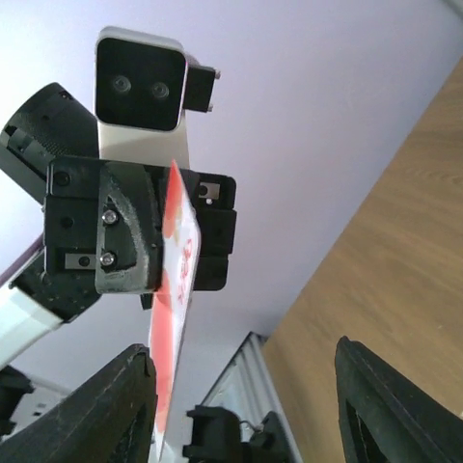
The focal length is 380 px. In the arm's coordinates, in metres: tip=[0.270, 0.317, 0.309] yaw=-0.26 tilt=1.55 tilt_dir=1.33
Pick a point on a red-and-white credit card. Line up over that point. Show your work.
Red-and-white credit card: pixel (179, 227)
Going straight down, the gripper lands: right of the picture
Offset right in the picture ≈ 0.007 m (measured in the arm's xy plane; from this camera angle, the point appears left of the landing spot)
Offset up in the picture ≈ 0.032 m
Picture right, in the arm's axes = (cos(yaw), sin(yaw)) = (cos(-0.26), sin(-0.26)) = (0.966, -0.257)
Picture up, in the arm's axes = (-sin(yaw), cos(yaw)) = (0.257, 0.966)
Move = offset right · picture right + offset up · picture up = 0.007 · (0.966, -0.257) + 0.032 · (0.257, 0.966) = (0.015, 0.029) m
Goal = tip + move = (0.270, 0.317) + (0.015, 0.029) = (0.285, 0.346) m
Length of the move = √(0.015² + 0.029²) = 0.033 m
Lined up already (within 0.02 m)? 0.033 ≥ 0.02, so no
